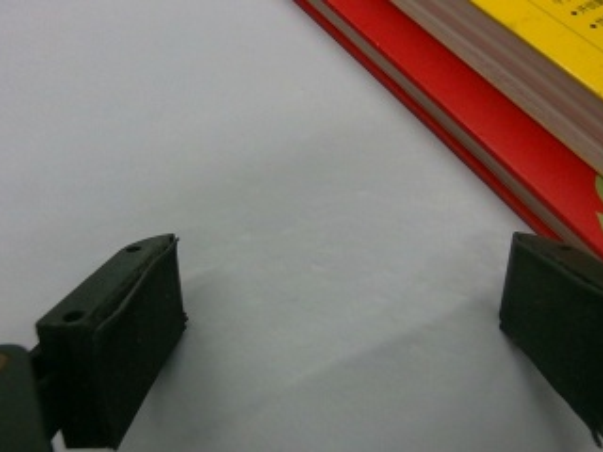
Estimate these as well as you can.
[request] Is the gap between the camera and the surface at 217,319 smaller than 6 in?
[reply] yes
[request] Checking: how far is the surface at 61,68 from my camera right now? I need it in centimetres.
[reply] 15 cm
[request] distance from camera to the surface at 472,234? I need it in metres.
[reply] 0.11 m
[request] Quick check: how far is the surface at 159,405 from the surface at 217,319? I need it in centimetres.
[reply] 2 cm
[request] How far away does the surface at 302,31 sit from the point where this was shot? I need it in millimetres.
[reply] 156 mm
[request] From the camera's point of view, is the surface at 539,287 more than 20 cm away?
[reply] no
